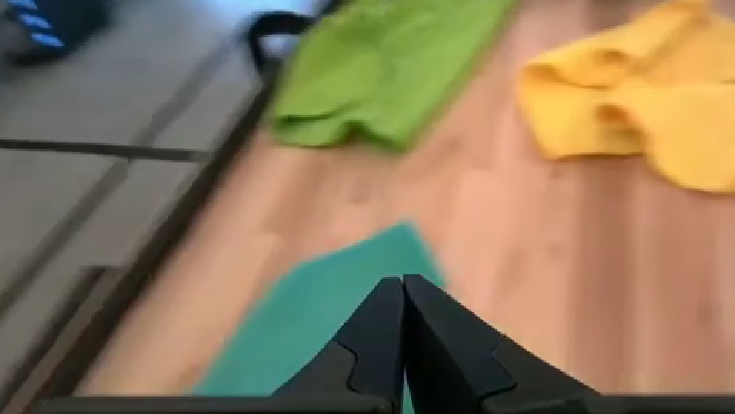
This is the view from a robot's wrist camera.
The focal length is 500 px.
In the gripper frame, what is the left/right and up/down move toward the teal towel located at column 295, row 319?
left by 5.1 centimeters; down by 13.4 centimeters
In the gripper frame, what is the left/right and up/down move toward the yellow towel located at column 678, row 88?
right by 24.1 centimeters; up by 1.4 centimeters
For this image, determine the depth of the yellow towel located at column 678, row 88.
~38.3 centimeters
How far should the end effector advance along its axis to be level with the teal towel located at column 295, row 319?
~20.4 centimeters
